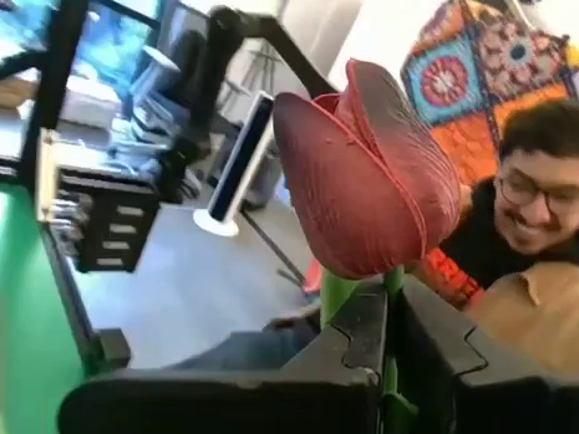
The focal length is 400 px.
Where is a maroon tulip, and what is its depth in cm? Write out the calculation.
Pixel: (366, 163)
Endpoints: (293, 204), (431, 137)
Size in pixels = √((431 − 293)² + (204 − 137)²) = 153 px
Physical size ≈ 3.9 cm
Distance = focal length × physical size ÷ size in pixels = 400 × 3.9 ÷ 153 = 10.2 cm
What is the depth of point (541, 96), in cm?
165.7
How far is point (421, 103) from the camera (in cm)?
188.7
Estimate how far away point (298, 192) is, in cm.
10.3
